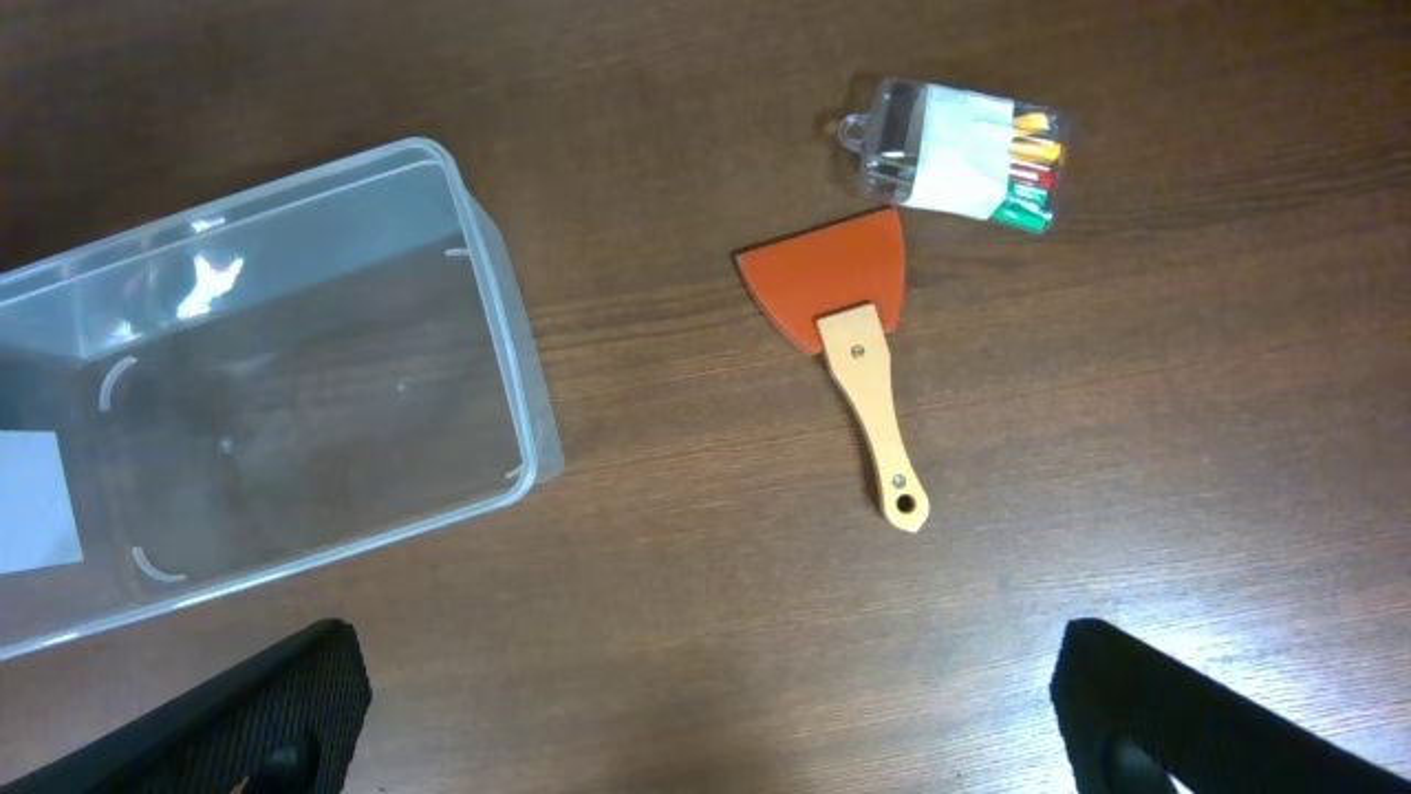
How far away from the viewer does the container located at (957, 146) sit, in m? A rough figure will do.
Its depth is about 0.39 meters.
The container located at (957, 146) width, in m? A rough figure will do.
I'd put it at 0.07 meters.
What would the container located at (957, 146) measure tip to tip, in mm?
Estimated 126 millimeters.
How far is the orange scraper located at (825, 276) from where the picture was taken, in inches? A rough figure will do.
Roughly 17 inches.
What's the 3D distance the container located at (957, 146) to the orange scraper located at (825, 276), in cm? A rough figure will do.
Looks like 10 centimeters.
